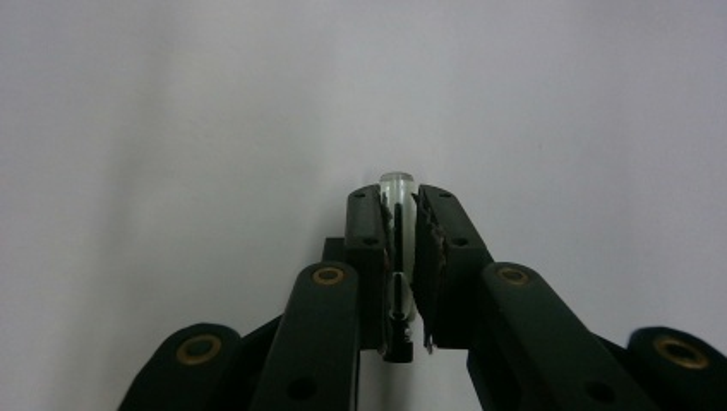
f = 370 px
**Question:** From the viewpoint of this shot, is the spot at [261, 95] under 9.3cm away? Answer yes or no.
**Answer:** No.

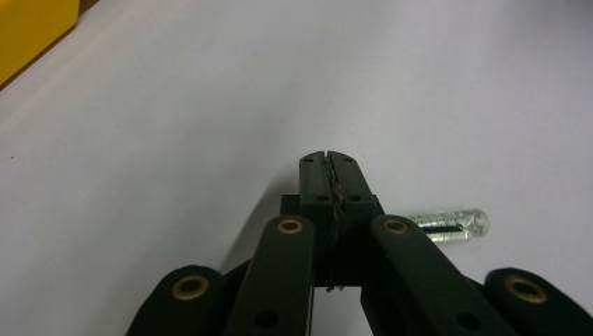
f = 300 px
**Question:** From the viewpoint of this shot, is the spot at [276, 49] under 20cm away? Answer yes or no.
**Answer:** Yes.

